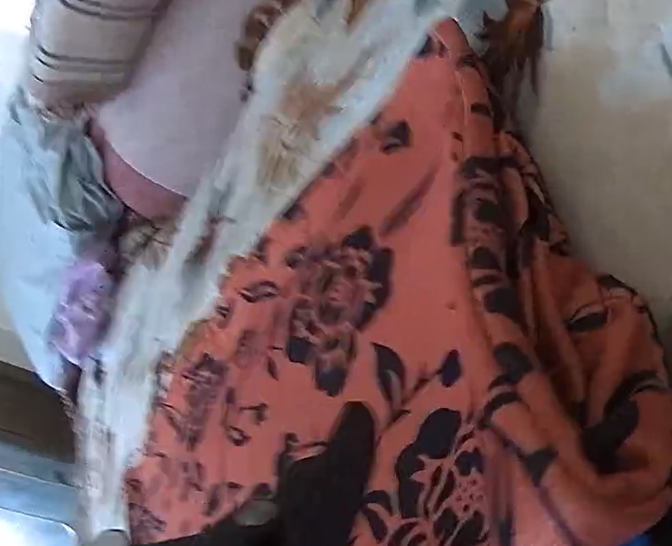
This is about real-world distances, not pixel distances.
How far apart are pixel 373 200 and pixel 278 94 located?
1.020 feet

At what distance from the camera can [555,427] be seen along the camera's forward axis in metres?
0.084

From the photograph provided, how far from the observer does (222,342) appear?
0.346m

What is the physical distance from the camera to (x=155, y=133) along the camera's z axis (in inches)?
26.25

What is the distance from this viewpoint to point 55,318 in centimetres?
86.7

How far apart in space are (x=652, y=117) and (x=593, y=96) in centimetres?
3.0

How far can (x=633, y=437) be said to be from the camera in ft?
0.271

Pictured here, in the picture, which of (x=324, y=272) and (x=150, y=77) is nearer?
(x=324, y=272)

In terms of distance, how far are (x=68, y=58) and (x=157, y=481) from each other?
0.470m

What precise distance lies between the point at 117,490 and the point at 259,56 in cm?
57.0

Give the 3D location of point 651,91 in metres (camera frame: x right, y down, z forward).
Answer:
(0.102, -0.062, 0.142)

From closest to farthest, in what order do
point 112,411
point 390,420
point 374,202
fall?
point 390,420, point 374,202, point 112,411

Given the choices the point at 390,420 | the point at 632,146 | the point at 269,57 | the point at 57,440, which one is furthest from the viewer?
the point at 57,440

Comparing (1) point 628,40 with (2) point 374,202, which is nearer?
(1) point 628,40

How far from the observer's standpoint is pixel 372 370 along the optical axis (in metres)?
0.196

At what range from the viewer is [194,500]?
1.011 feet

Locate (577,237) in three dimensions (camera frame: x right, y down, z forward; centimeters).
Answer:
(7.7, -1.1, 15.4)

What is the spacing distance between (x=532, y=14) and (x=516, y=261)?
146 mm

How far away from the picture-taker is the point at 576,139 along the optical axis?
166 mm

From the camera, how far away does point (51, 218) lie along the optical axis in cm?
76.6

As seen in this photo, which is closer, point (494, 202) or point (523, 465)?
point (523, 465)

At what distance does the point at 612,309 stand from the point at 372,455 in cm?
10.6

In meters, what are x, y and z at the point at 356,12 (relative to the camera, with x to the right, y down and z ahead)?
(0.007, -0.228, 0.417)
